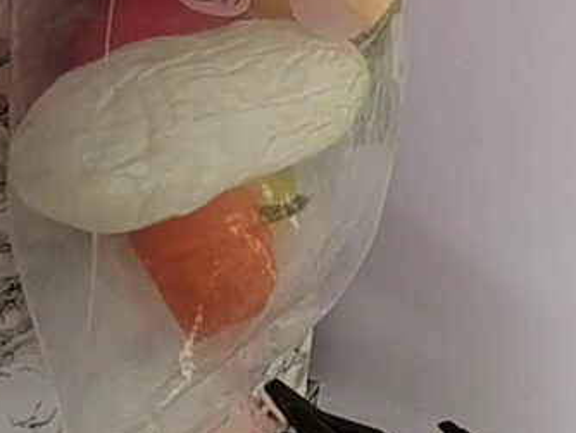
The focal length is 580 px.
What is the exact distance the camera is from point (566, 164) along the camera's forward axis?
616mm

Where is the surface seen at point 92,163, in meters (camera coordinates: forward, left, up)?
(0.141, 0.049, 0.013)

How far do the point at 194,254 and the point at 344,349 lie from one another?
590mm

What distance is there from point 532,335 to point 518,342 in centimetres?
1.9

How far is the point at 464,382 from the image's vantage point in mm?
686

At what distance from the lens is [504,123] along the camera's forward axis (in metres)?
0.632

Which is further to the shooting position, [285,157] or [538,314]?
[538,314]

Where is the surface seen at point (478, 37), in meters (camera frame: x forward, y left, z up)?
(0.627, -0.223, 0.201)

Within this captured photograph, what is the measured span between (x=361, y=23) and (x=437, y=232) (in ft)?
1.654

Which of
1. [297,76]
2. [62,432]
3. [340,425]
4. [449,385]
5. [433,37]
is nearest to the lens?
[297,76]

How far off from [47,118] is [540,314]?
0.639m

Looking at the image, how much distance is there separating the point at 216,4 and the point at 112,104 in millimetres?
53

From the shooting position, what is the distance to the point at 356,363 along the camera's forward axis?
0.726 meters

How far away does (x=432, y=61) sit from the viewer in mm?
647

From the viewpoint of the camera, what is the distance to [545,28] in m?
0.601

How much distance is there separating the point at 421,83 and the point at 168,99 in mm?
552

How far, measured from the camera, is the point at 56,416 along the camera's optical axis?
255mm

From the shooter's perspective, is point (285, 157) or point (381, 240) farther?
point (381, 240)

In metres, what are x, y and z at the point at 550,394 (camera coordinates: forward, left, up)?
(0.652, -0.328, -0.219)

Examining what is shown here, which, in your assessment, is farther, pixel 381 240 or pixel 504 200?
pixel 381 240

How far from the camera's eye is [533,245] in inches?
25.17

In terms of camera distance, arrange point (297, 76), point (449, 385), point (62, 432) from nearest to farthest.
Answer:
point (297, 76) < point (62, 432) < point (449, 385)

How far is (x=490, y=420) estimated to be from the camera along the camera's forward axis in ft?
2.235
